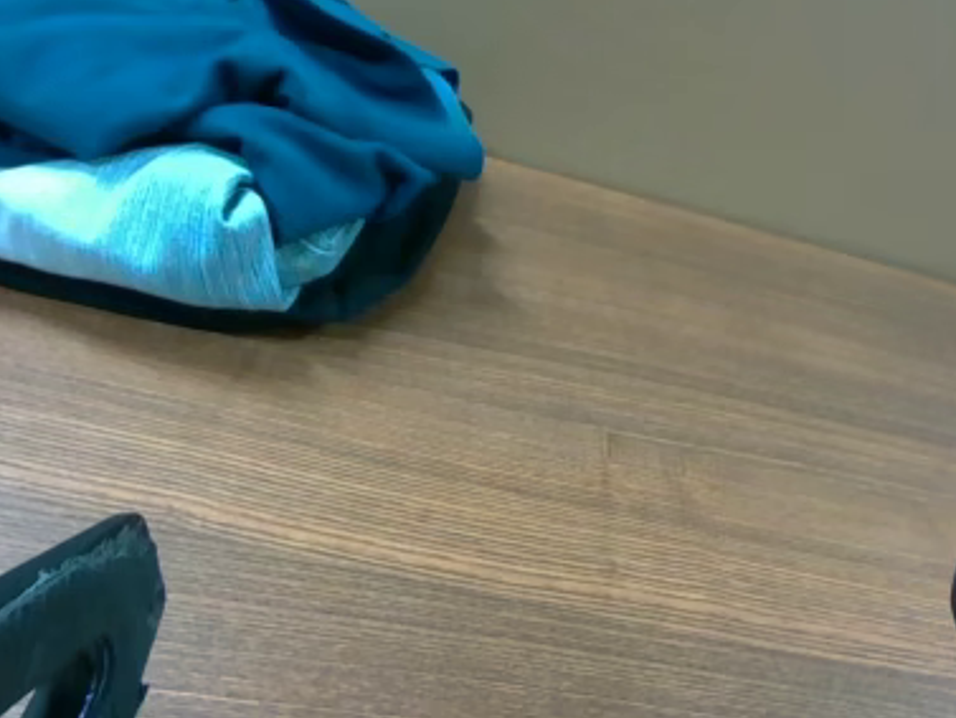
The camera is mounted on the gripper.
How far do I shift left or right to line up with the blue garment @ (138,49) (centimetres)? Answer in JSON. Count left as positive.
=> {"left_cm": 18.0}
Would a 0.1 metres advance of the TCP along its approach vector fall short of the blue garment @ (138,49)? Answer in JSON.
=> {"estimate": true}
